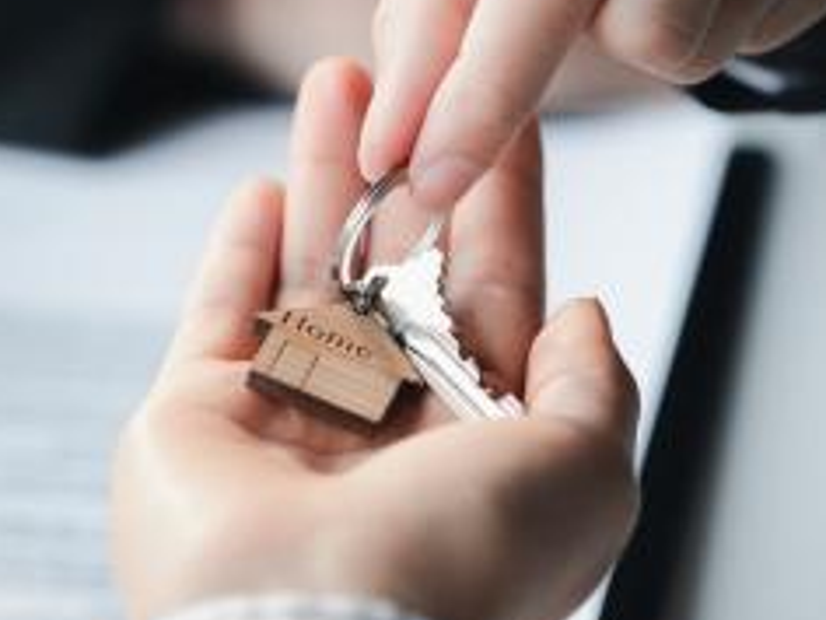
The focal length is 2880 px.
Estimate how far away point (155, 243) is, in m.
0.721
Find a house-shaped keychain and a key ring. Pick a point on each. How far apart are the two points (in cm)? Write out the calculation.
House-shaped keychain: pixel (330, 362), depth ≈ 54.3 cm
Key ring: pixel (358, 236), depth ≈ 59.5 cm
Gap in the image plane ≈ 2.4 cm
Depth gap = 59.5 − 54.3 = 5.2 cm
Distance = √(gap in the image plane² + depth gap²) = √(2.4² + 5.2²) = 5.7 cm
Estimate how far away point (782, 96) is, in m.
0.712
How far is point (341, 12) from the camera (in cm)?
78.8
